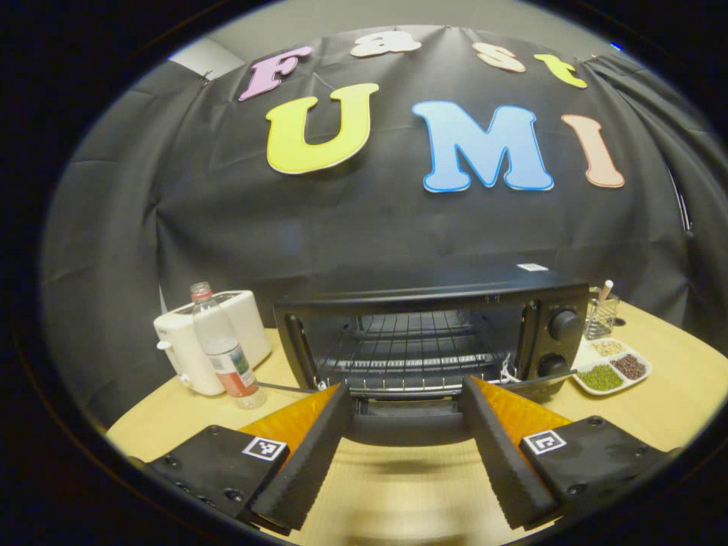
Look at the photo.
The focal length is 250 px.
Q: what is distance of the spot at (275,170) to the camera
A. 14.8 cm
B. 29.9 cm
C. 60.5 cm
A: C. 60.5 cm
Q: Please tell me whether the spot at (575,327) or the spot at (370,283) is farther from the camera.
A. the spot at (370,283)
B. the spot at (575,327)
A: A. the spot at (370,283)
Q: Give me the difference in range between the spot at (541,157) and the spot at (363,432), the first being farther.
A. 33.0 cm
B. 16.6 cm
C. 8.4 cm
A: A. 33.0 cm
Q: Compute the norm of the vector from the spot at (370,283) to the spot at (275,170).
A. 18.6 cm
B. 52.9 cm
C. 37.3 cm
D. 26.3 cm
A: B. 52.9 cm
Q: From where this photo was taken, how far away is the spot at (246,356)?
A. 45.3 cm
B. 30.1 cm
A: A. 45.3 cm
Q: How far off is the spot at (346,217) from whoever took this picture?
A. 9.0 cm
B. 31.9 cm
C. 60.0 cm
D. 17.0 cm
A: C. 60.0 cm
Q: Estimate the real-world distance between the spot at (246,356) and the spot at (541,157).
A. 130.6 cm
B. 263.2 cm
C. 92.0 cm
D. 185.4 cm
A: C. 92.0 cm
